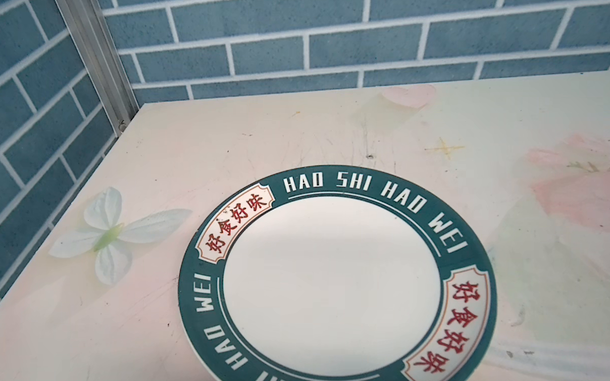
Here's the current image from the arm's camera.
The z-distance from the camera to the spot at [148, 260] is 23.8 cm.
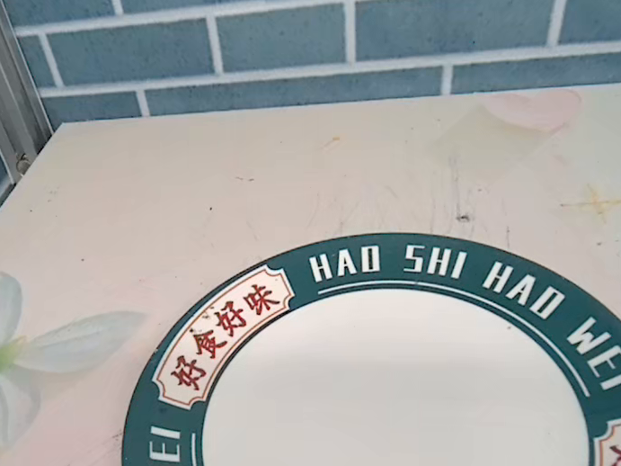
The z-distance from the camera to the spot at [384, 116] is 40.4 cm.
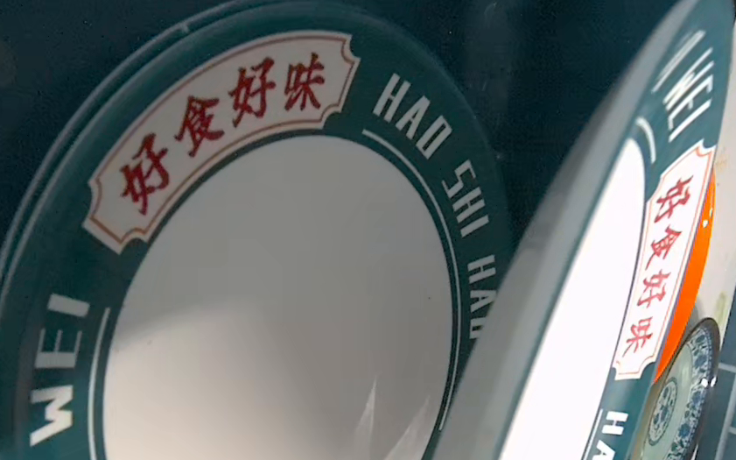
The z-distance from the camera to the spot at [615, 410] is 17.9 cm.
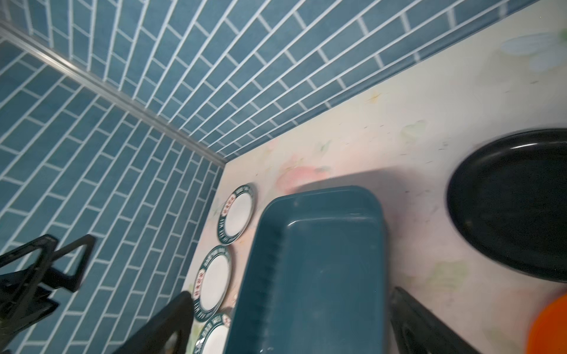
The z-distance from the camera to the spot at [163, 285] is 69.3 cm.
